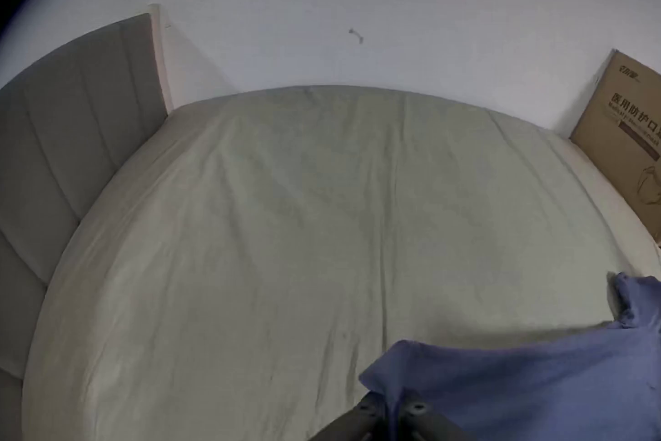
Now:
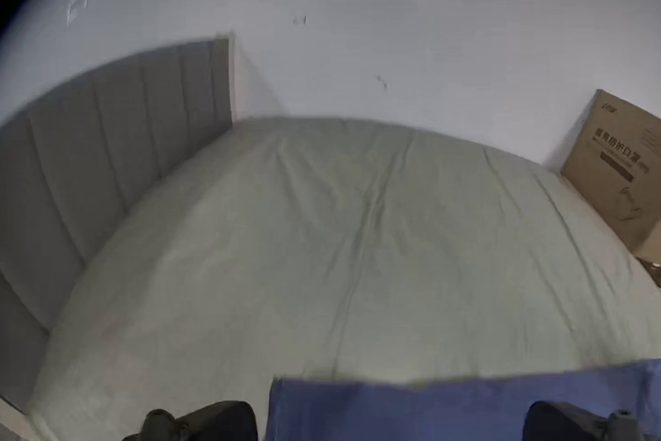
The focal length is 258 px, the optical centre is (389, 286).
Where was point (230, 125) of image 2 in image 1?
[167, 114]
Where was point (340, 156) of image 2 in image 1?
[309, 143]
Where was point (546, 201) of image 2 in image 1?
[576, 186]
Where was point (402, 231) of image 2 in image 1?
[433, 287]
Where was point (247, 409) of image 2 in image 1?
on the gripper
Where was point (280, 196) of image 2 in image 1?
[222, 239]
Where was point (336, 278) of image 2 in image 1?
hidden
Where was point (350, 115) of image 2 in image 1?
[317, 81]
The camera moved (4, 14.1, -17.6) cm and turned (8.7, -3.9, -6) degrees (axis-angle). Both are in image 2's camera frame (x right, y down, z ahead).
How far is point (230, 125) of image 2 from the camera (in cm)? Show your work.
Match in image 1: (167, 114)
Lens distortion: too large to triangulate
Depth by eye ≈ 74.1 cm
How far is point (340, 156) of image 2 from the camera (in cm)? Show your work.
Match in image 1: (309, 143)
Lens distortion: too large to triangulate
Depth by eye ≈ 60.2 cm
